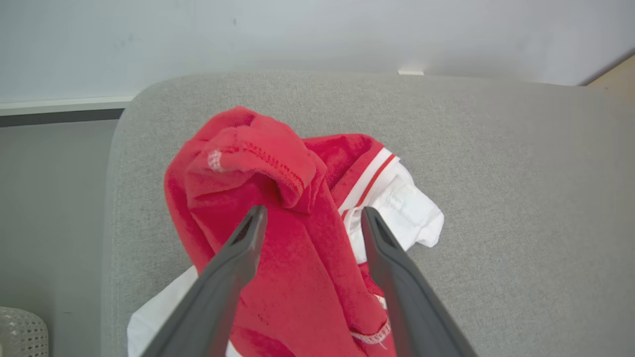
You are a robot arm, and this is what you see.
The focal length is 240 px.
### What's the additional depth of the point at (62, 297) compared with the point at (486, 272)?
7.6 inches

### What is the distance between the point at (465, 26) and the seat at (520, 173), measured point to point?
14.0 inches

### Which one's further back, the point at (465, 26) or the point at (570, 245)?
the point at (465, 26)

### What's the camera's distance to the seat at (520, 173)?
10.4 inches

### Quick one: depth of the point at (514, 20)?
17.2 inches

### Next, the distance between the point at (486, 272) and the point at (584, 236).
5.9 inches

